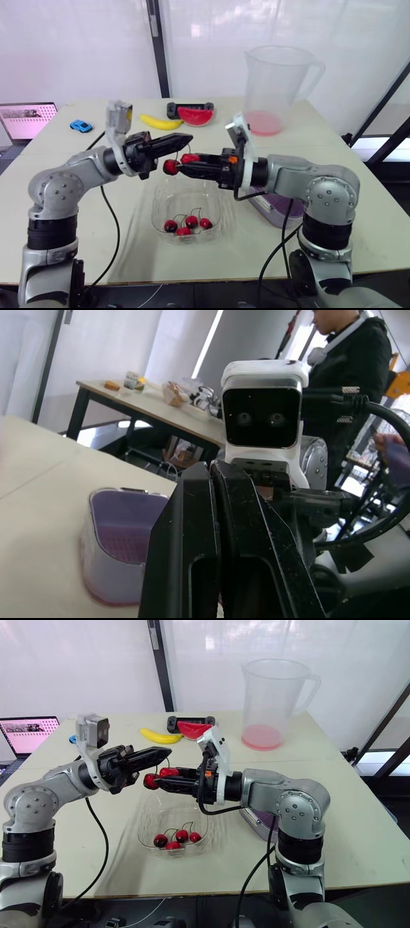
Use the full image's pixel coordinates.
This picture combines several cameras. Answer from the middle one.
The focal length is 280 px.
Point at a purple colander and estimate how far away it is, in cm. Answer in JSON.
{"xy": [122, 545], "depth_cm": 38.0}
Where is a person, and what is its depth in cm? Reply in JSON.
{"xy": [350, 343], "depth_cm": 97.1}
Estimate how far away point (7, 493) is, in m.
0.418
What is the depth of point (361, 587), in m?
0.299
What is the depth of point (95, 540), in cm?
29.6
